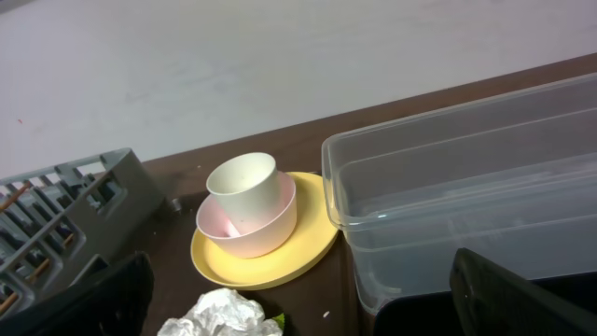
i need the depth for pixel (360, 300)
(in centimeters) Just the number.

25.6

How far back from the lens is pixel (169, 175) in centimeters? Just the number.

59.3

How far off is pixel (520, 321) from pixel (31, 203) in centimeters? Just the number.

70.3

Depth estimate for pixel (520, 321), please. (in centimeters) Just the number.

6.7

Compute the depth of pixel (196, 169) in camera coordinates. (in centimeters) Just the number.

58.3

Check which of pixel (42, 274) and pixel (380, 82) is farther from the camera.

pixel (380, 82)

Could you tell me how far apart pixel (42, 274) and pixel (380, 82) really are in centimeters? Just the number.

57.1

